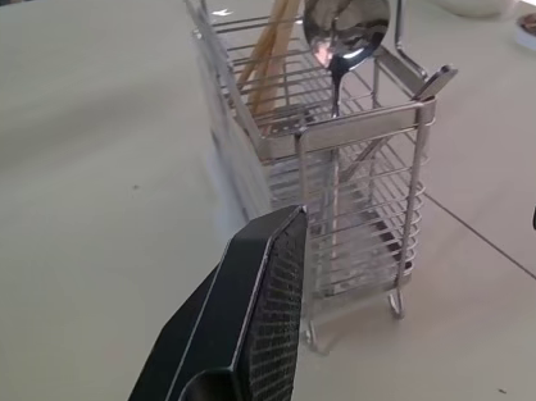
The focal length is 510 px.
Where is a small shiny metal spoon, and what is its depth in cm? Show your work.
Position in the image: (348, 8)
Opposite edges: (304, 20), (367, 57)
Size in pixels = sqrt((367 - 304)**2 + (57 - 20)**2) = 73 px
Real size ~ 3.6 cm
Depth = focal length * real size / size in pixels = 510 * 3.6 / 73 = 25.2 cm
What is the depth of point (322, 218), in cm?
25.6
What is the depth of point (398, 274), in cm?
30.5
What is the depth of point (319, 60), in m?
0.25
